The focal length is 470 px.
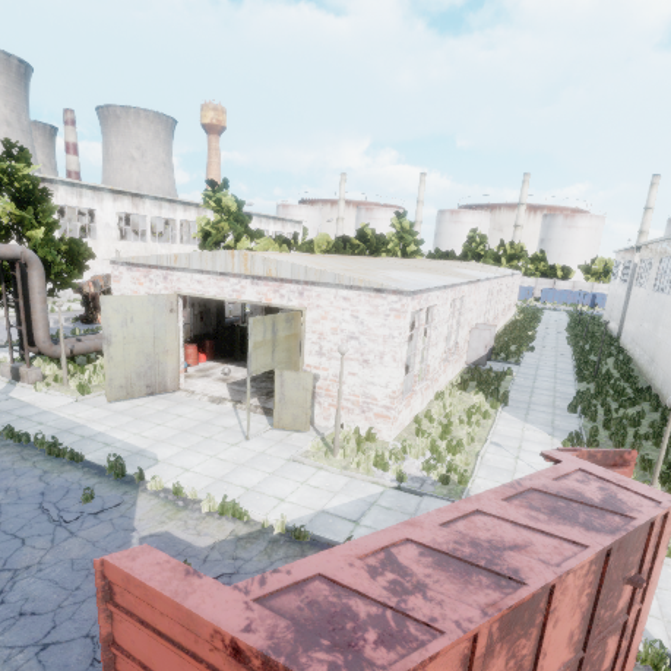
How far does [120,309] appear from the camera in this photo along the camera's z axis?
16.9 meters

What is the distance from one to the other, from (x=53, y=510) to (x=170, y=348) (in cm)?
890

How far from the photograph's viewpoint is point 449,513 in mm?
5307

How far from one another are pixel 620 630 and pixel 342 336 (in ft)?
36.0

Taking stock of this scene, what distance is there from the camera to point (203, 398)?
18.3m

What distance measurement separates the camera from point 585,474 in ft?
21.9

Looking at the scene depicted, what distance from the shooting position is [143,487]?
37.5ft

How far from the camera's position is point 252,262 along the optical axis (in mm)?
16362

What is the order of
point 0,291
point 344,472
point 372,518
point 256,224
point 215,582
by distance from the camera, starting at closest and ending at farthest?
point 215,582
point 372,518
point 344,472
point 0,291
point 256,224

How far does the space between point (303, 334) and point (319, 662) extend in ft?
43.3

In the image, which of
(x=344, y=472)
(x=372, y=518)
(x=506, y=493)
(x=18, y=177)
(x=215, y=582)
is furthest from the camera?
(x=18, y=177)

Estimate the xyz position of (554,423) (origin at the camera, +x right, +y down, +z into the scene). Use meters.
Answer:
(8.71, 3.54, 18.26)

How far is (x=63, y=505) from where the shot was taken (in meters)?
10.4

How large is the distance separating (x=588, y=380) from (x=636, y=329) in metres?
11.3

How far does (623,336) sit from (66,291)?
4657 centimetres

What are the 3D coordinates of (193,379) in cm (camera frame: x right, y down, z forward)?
(-625, 200, 2060)

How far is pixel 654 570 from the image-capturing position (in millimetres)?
6039

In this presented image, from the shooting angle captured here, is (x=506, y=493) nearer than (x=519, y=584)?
No

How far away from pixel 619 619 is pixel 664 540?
1.21 metres

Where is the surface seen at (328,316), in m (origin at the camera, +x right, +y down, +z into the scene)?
(-0.24, -0.57, 15.67)

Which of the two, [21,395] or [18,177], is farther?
[18,177]

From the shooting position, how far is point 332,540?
9519 mm

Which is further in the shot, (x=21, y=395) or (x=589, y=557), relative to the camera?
(x=21, y=395)
